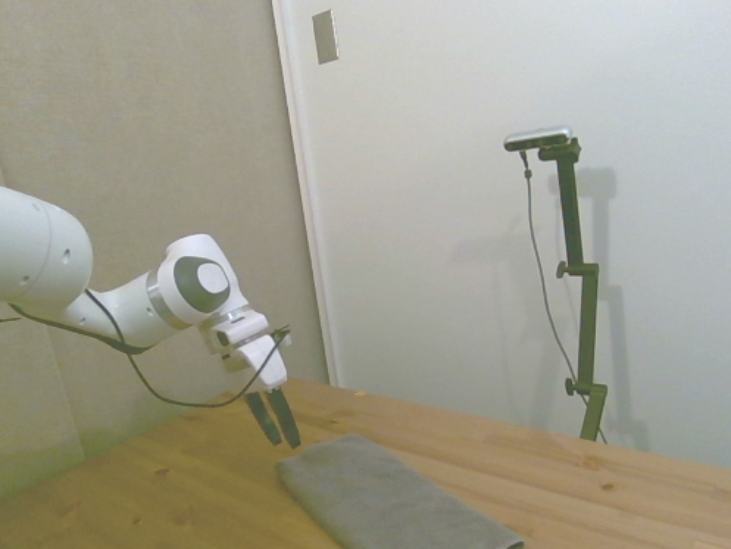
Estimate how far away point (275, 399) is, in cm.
85.2
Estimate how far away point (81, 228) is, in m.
0.608
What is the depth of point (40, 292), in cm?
57.5
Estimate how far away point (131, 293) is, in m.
0.788
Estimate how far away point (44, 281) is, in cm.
56.8
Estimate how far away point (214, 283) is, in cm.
80.3
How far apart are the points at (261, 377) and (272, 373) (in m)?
0.017
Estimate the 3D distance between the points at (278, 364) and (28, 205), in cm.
37.9
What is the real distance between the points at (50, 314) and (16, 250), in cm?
13.9
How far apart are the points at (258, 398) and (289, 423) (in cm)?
10.3
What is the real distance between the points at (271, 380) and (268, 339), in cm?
5.9
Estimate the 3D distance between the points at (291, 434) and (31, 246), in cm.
45.5
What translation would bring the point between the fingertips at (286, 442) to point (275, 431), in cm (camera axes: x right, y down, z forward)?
-2.1, -0.8, 3.6
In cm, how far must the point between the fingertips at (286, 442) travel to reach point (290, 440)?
5.0
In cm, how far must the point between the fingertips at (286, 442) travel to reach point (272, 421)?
5.2
